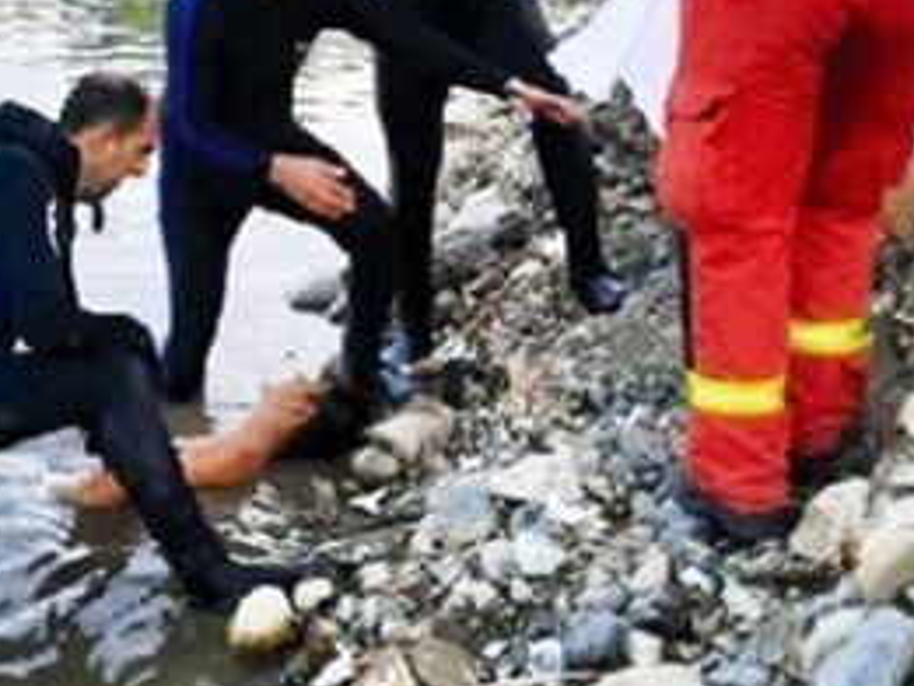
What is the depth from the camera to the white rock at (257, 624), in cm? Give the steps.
Opposite edges: (227, 620), (298, 620)
True size across the line of sight ≈ 18.2 cm
Size in pixels = 298 - 227 = 71 px
Focal length ≈ 1980 px
Distance from the camera = focal length × true size / size in pixels = 1980 × 18.2 / 71 = 507.5 cm
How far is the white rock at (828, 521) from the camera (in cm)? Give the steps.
Opposite edges: (853, 477), (811, 564)
True size across the line of sight ≈ 22.0 cm
Size in pixels = √((853 - 811)² + (564 - 477)²) = 97 px
Distance from the camera = focal length × true size / size in pixels = 1980 × 22.0 / 97 = 449.1 cm
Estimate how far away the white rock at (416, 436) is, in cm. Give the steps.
Opposite edges: (381, 452), (452, 410)
True size across the line of sight ≈ 26.9 cm
Size in pixels = √((452 - 381)² + (452 - 410)²) = 82 px
Distance from the camera = focal length × true size / size in pixels = 1980 × 26.9 / 82 = 649.5 cm
